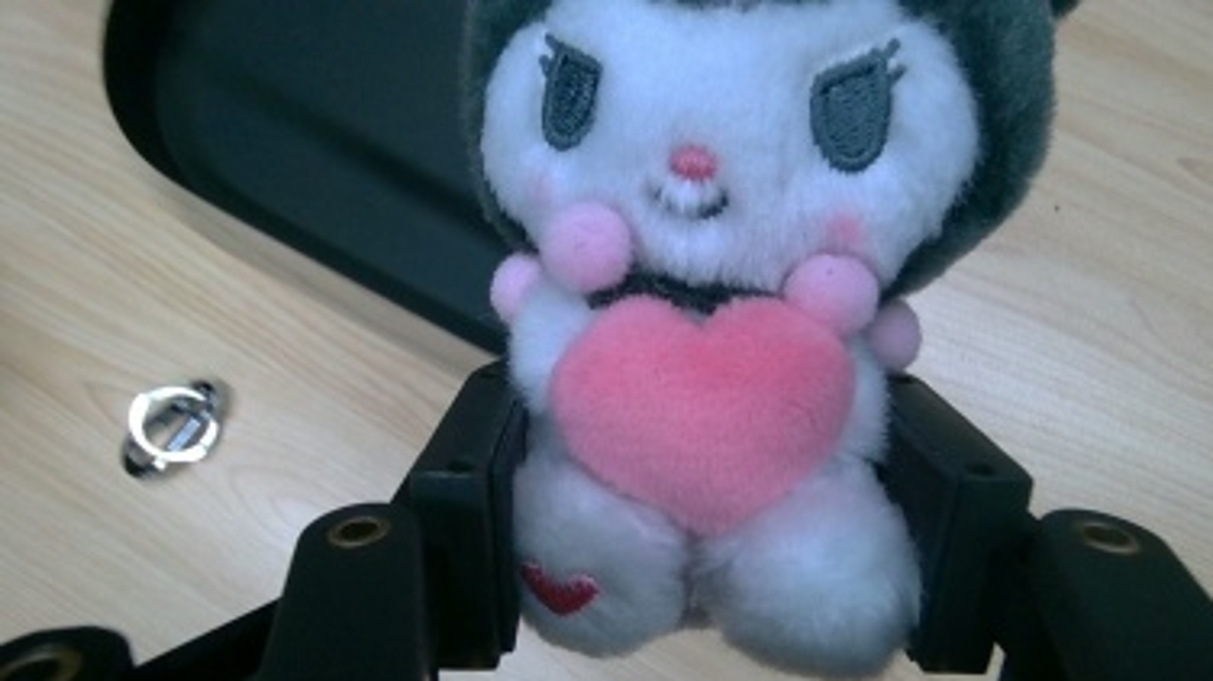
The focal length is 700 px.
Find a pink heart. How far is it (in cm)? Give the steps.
Position in the image: (698, 395)
Opposite edges: (644, 501), (749, 301)
Size in pixels = √((749 - 644)² + (501 - 301)²) = 226 px
True size ≈ 2.4 cm
Distance = focal length × true size / size in pixels = 700 × 2.4 / 226 = 7.4 cm
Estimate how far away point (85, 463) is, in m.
0.290
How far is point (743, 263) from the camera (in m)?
0.075
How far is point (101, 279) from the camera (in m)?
0.302
